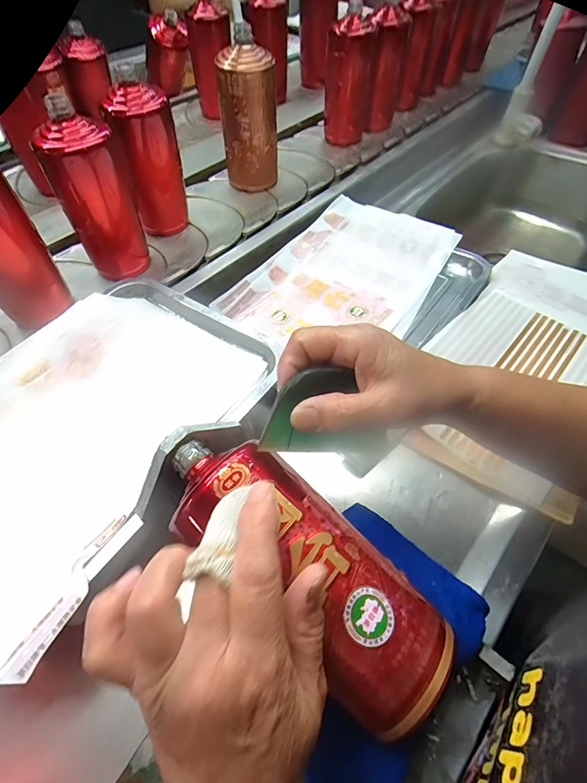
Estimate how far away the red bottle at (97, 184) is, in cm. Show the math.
Endpoints: (47, 92), (139, 275)
Real size ≈ 25.6 cm
Size in the image = √((139 - 47)² + (275 - 92)²) = 205 px
Focal length ≈ 390 px
Distance from the camera = focal length · real size / size in the image = 390 · 25.6 / 205 = 48.7 cm
